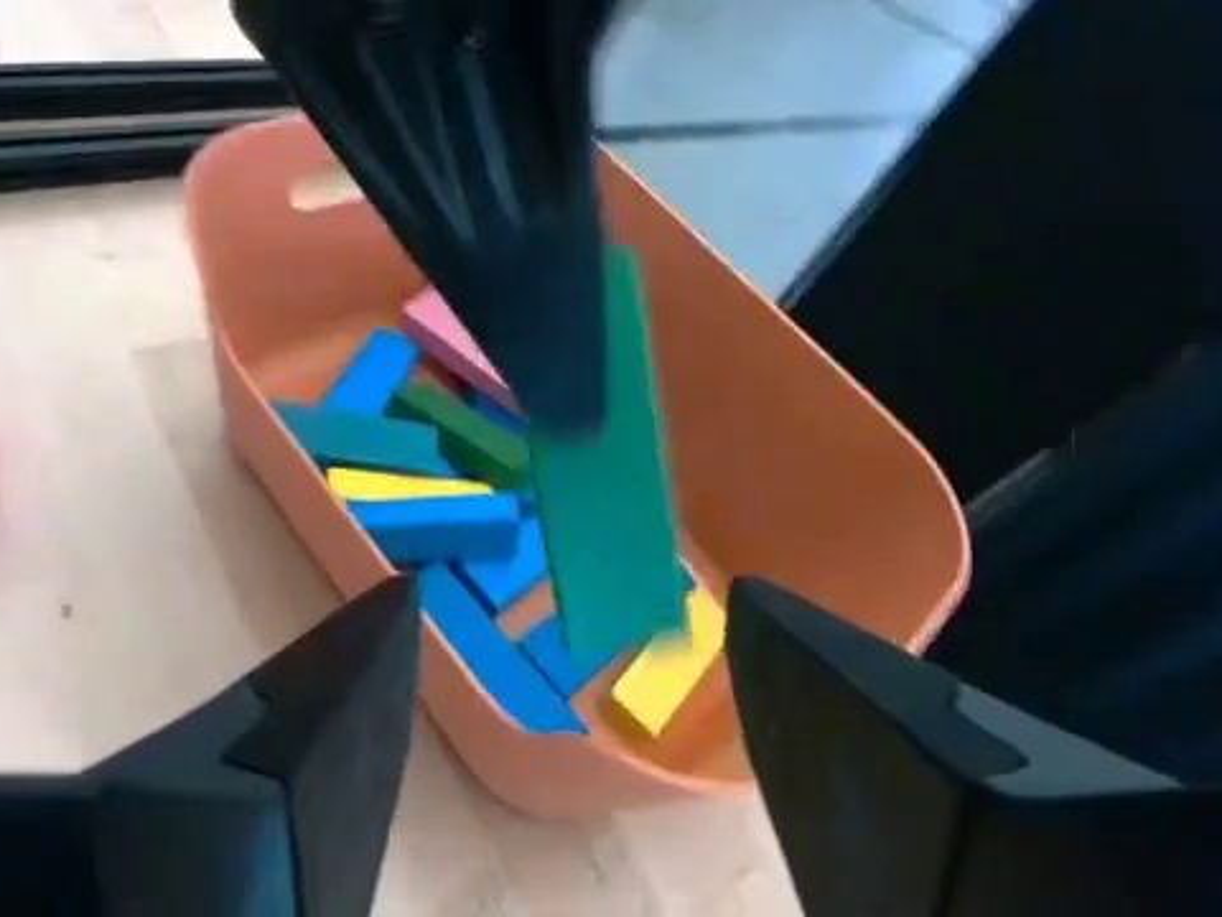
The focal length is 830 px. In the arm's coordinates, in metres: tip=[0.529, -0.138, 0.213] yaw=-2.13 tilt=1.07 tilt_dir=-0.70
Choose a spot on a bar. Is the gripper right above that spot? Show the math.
Bar: at (607, 495)
Spot straight below the gripper: below the image
Offset right in the image ≈ 0.015 m
Offset up in the image ≈ 0.036 m
Image right, in the arm's axes = (cos(yaw), sin(yaw)) = (cos(-2.13), sin(-2.13)) = (-0.531, -0.848)
Image up, in the arm's axes = (-sin(yaw), cos(yaw)) = (0.848, -0.531)
Move = offset right * image right + offset up * image up = 0.015 * (-0.531, -0.848) + 0.036 * (0.848, -0.531) = (0.023, -0.032) m
Target = tip + move = (0.529, -0.138) + (0.023, -0.032) = (0.552, -0.170) m
Length of the move = sqrt(0.023^2 + (-0.032)^2) = 0.039 m
Lined up (within 0.02 m)? 0.039 >= 0.02, so no
